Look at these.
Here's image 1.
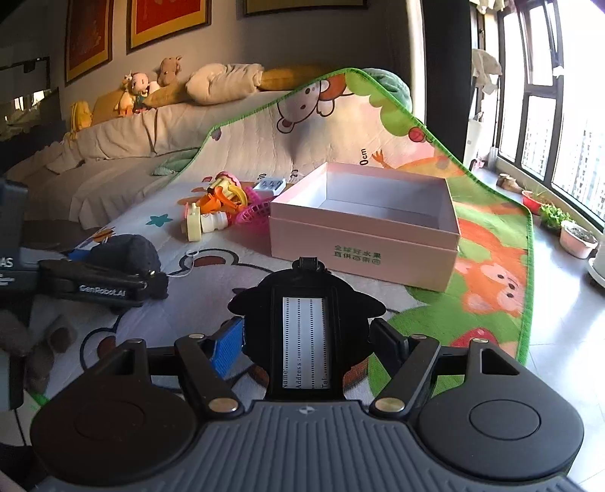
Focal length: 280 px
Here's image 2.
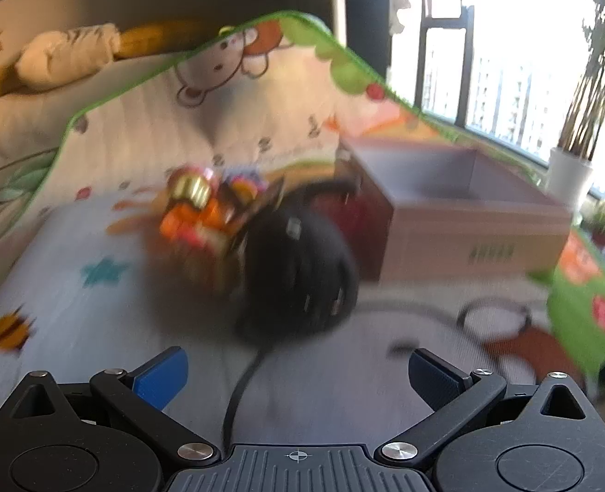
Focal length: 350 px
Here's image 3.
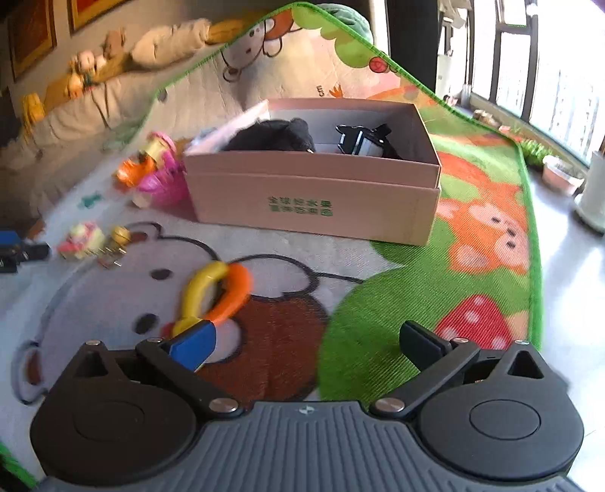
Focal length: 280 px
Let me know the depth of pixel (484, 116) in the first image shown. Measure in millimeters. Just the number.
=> 2737
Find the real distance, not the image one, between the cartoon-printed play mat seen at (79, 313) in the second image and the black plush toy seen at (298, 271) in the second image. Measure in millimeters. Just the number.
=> 170
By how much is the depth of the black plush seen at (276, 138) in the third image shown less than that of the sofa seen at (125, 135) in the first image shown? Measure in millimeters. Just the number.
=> 1193
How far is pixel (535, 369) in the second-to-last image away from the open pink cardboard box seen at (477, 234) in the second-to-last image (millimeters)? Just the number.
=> 114
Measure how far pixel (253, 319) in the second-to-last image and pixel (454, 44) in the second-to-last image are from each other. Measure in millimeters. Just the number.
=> 3259
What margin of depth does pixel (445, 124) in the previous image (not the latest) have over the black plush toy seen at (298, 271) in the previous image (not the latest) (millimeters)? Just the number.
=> 2531
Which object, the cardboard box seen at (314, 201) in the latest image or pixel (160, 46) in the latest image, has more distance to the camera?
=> pixel (160, 46) in the latest image
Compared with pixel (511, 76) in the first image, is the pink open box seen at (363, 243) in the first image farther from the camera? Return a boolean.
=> False
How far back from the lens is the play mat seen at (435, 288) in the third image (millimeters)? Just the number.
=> 178
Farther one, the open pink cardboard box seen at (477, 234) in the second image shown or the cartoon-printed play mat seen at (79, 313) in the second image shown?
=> open pink cardboard box
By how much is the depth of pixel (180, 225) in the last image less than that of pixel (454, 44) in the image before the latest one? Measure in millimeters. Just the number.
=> 2252
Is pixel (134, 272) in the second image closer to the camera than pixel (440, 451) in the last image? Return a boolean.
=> False
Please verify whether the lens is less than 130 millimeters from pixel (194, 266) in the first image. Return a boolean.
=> False
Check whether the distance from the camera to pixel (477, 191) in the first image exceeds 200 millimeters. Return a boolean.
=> True
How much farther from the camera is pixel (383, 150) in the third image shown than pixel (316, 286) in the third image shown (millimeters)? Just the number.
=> 101
